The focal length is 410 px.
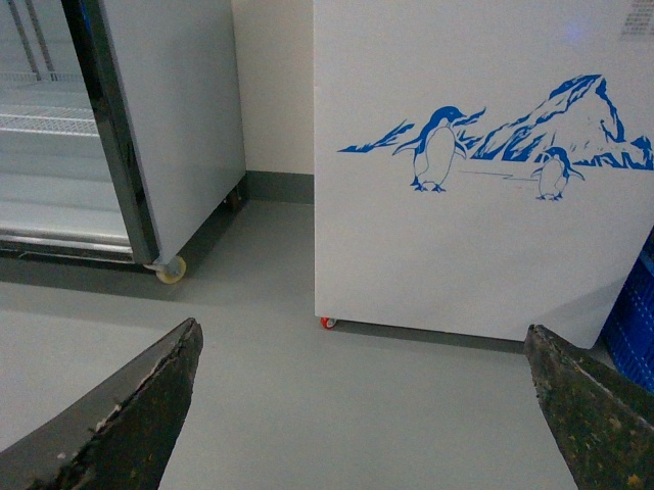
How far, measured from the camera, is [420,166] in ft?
1.972

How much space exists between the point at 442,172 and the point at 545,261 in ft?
0.736

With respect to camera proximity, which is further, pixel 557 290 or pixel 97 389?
pixel 557 290

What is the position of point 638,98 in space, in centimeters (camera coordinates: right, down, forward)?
(38.8, -19.0, 50.4)

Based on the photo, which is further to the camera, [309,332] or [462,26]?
[309,332]

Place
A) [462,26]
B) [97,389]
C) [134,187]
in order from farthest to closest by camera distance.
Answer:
[134,187], [462,26], [97,389]

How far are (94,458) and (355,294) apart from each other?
69.8 cm

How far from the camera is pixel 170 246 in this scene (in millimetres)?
828

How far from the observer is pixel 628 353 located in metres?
0.713

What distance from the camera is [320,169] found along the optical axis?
2.098ft

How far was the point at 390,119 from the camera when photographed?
0.575 meters

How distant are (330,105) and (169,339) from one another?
546 millimetres

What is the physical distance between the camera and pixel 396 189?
2.054 feet

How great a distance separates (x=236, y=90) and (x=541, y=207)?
84.5 centimetres

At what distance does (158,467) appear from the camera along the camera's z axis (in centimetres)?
8.2

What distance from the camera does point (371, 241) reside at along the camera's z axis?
68.3cm

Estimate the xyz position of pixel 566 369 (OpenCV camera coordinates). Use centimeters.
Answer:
(5.0, 2.4, 8.4)
